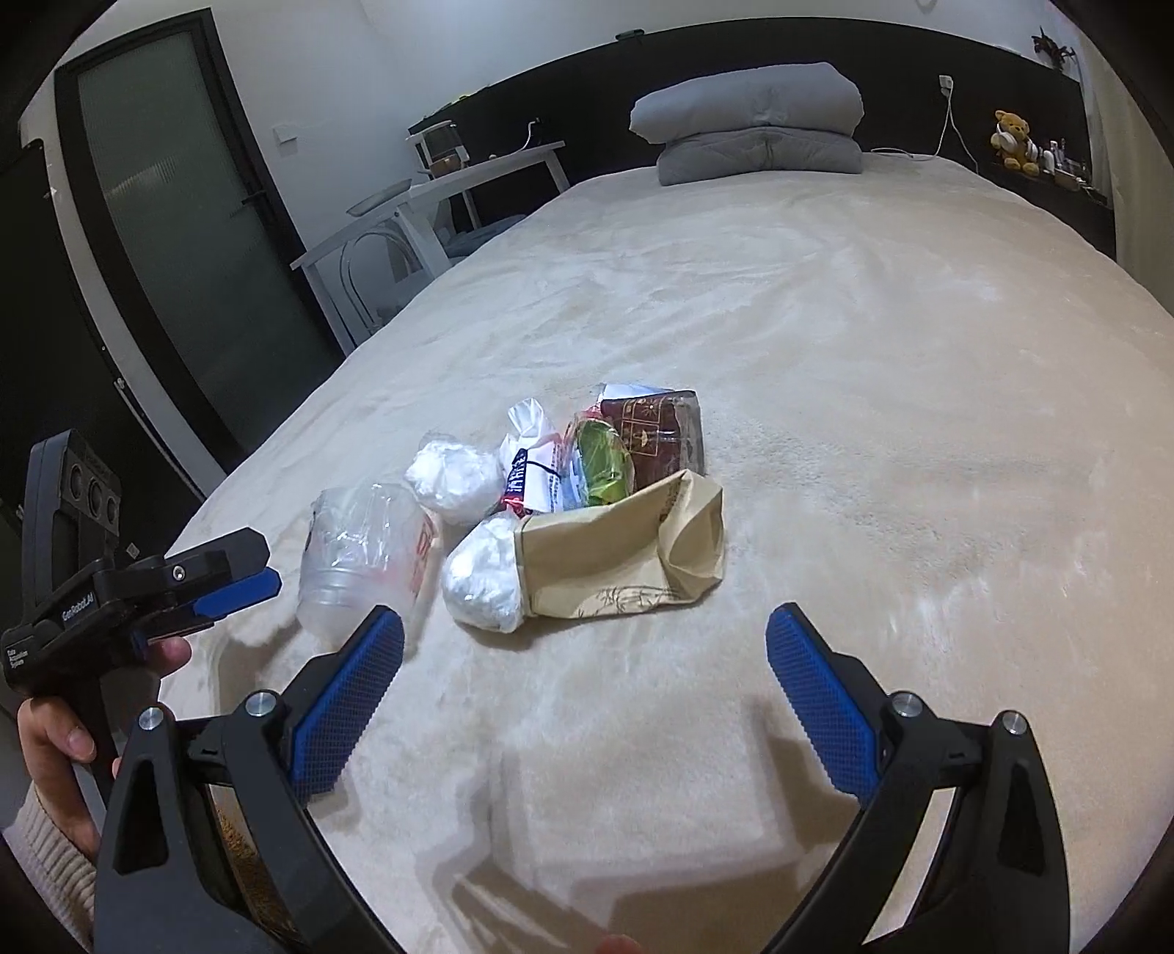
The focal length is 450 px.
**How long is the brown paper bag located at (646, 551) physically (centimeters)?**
Best guess, 8.9 cm.

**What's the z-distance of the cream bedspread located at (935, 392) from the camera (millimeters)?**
About 219 mm.

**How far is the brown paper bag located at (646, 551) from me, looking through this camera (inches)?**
Estimated at 7.7 in.

